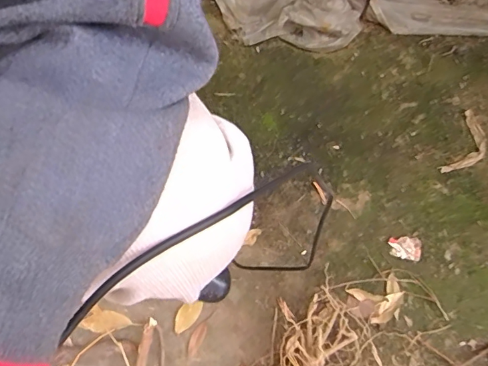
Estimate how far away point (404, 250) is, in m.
0.69
